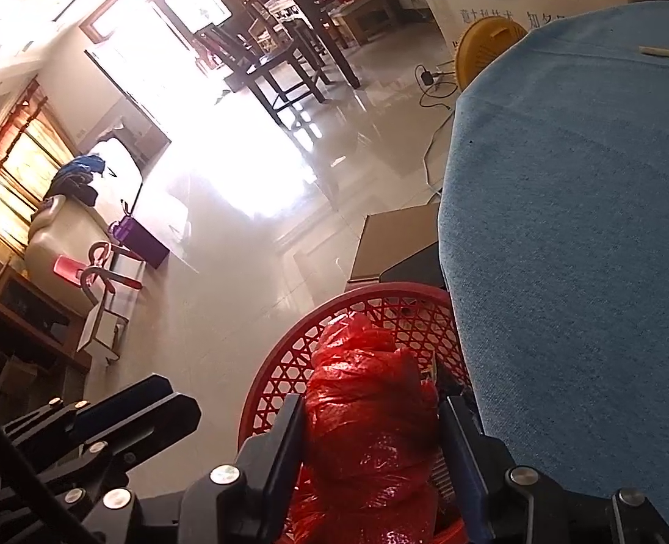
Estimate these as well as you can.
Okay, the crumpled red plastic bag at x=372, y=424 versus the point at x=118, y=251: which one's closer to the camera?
the crumpled red plastic bag at x=372, y=424
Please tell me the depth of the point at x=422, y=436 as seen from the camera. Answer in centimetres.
10.2 centimetres
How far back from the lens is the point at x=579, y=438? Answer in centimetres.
12.1 centimetres
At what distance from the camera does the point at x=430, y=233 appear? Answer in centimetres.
50.2 centimetres
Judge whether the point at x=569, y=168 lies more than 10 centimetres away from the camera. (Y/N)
Y
